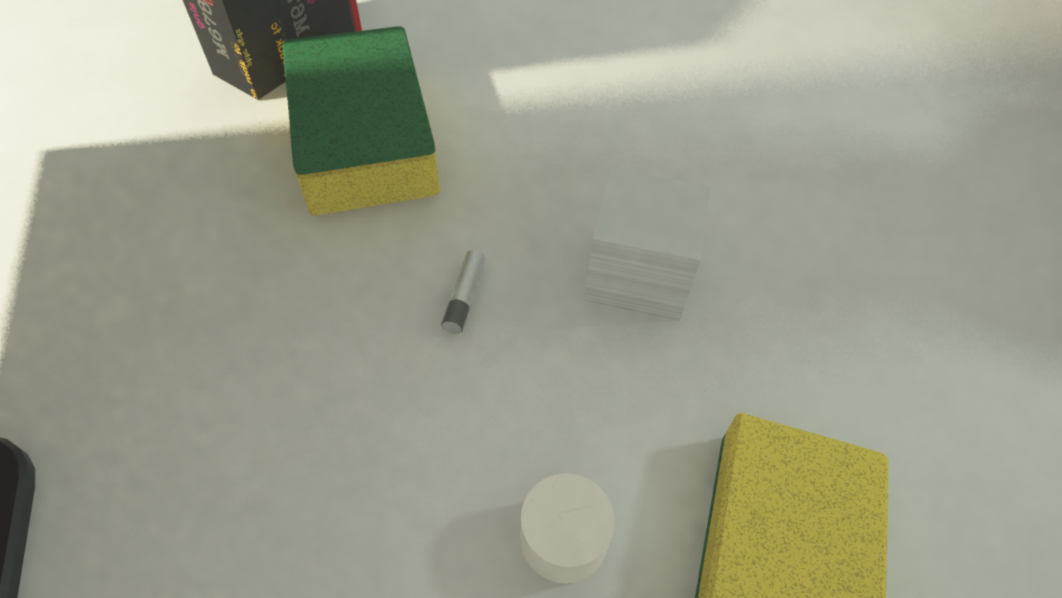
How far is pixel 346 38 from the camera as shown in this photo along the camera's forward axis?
0.404 metres

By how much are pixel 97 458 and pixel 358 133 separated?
7.42 inches

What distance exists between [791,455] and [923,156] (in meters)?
0.238

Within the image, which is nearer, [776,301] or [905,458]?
[905,458]

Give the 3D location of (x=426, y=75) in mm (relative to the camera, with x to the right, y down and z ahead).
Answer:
(-67, -141, 444)

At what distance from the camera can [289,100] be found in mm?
371

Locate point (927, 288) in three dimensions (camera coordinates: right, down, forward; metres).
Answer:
(0.200, -0.005, 0.353)

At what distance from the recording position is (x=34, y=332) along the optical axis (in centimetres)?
32.5

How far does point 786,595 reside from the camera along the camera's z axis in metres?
0.241

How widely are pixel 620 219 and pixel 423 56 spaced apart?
0.217 meters

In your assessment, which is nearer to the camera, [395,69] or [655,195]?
[655,195]

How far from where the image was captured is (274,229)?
1.200 feet

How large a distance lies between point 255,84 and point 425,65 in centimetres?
10.4

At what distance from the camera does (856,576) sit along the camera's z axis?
9.66 inches

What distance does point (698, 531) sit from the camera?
0.914 ft

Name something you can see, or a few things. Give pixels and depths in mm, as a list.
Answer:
- battery [463,292]: 332 mm

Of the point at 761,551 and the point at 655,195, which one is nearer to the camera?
the point at 761,551

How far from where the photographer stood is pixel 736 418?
28.2cm
